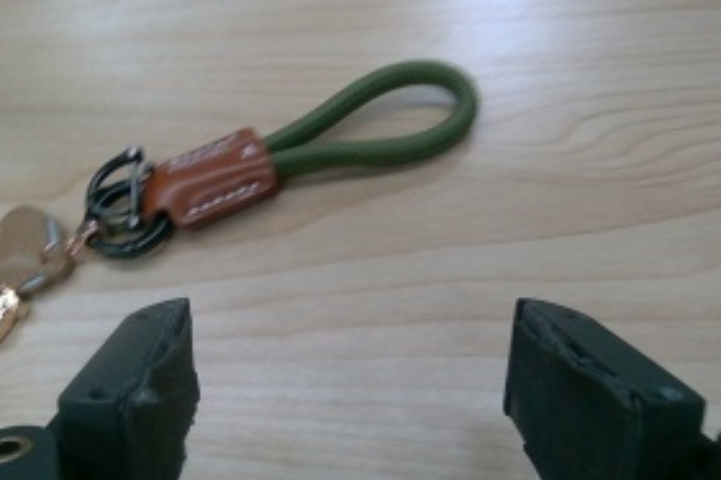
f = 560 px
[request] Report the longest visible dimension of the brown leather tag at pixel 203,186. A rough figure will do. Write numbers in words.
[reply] thirty-eight millimetres
